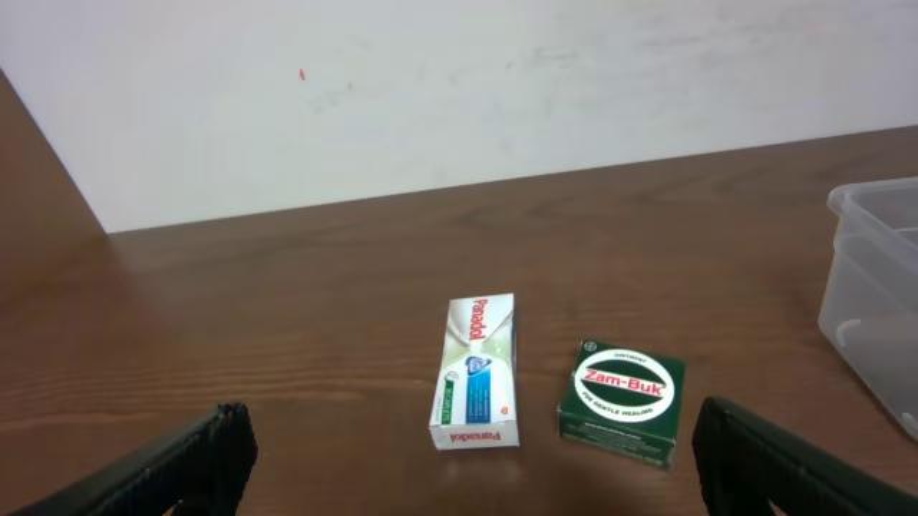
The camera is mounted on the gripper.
<question>Reading the photo right to left like a line of Arabic text, do you come to the green Zam-Buk box at (623, 399) after or before the photo's centre?</question>
<answer>before</answer>
<question>If this image were split down the middle into two tiles, which tile would hold the green Zam-Buk box at (623, 399), left or right?</question>
<answer>right</answer>
